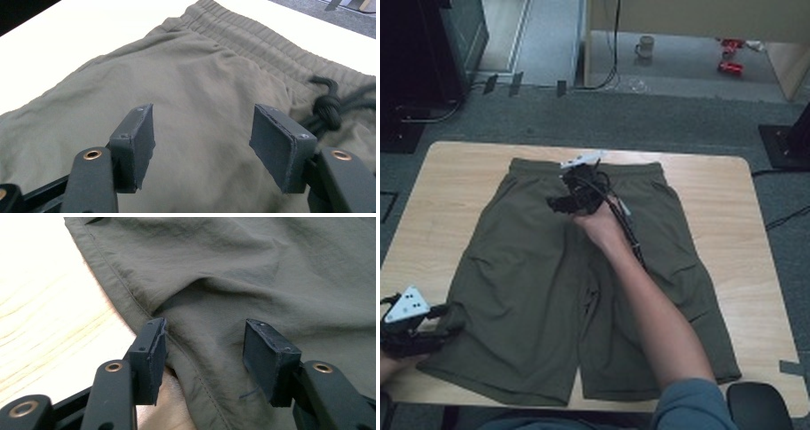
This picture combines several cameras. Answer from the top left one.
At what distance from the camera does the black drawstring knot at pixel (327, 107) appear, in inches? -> Roughly 5.9 inches
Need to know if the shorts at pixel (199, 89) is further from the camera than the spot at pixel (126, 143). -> Yes
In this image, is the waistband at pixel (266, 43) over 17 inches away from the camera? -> No
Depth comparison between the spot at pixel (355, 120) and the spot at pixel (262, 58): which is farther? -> The spot at pixel (262, 58)
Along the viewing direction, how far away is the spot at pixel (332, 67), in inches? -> Roughly 7.2 inches
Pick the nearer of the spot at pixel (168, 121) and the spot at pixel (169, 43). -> The spot at pixel (168, 121)
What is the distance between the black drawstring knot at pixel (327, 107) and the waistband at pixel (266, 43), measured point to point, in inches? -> Roughly 3.9 inches
